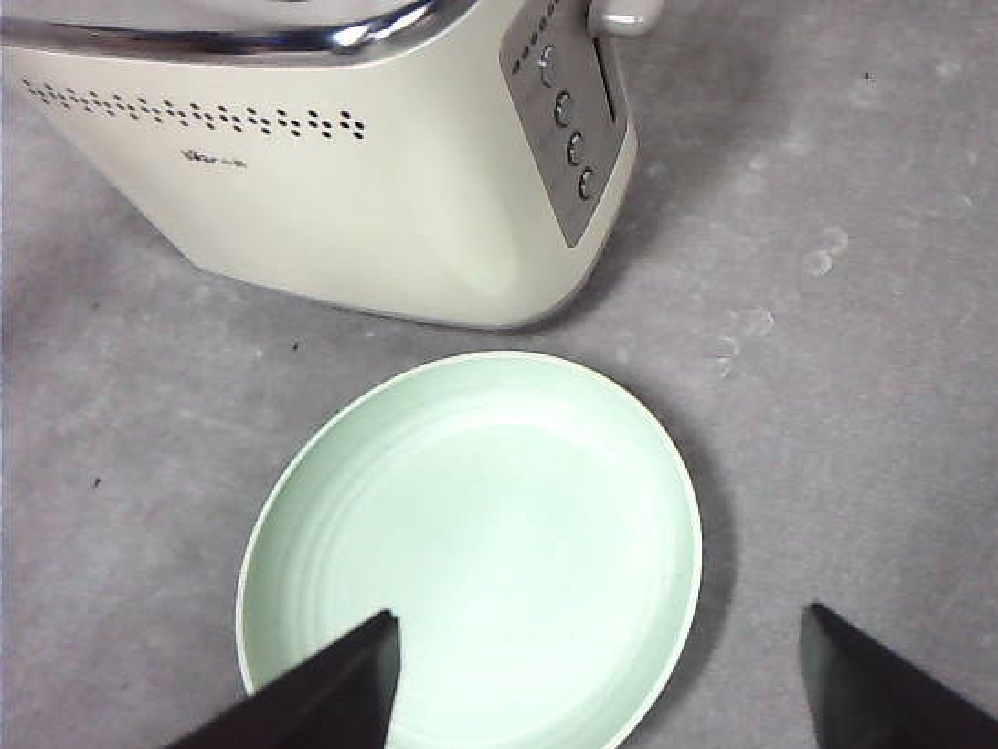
Q: If the gripper sweeps from the far right of the camera view to the far left, does it pass the toaster after or before passing its current position?
Options: after | before
A: after
Q: Suppose a grasp at the current spot misses the toaster. Seen from the camera, which side of the empty grasp is the toaster on, left or right?
Options: left | right
A: left
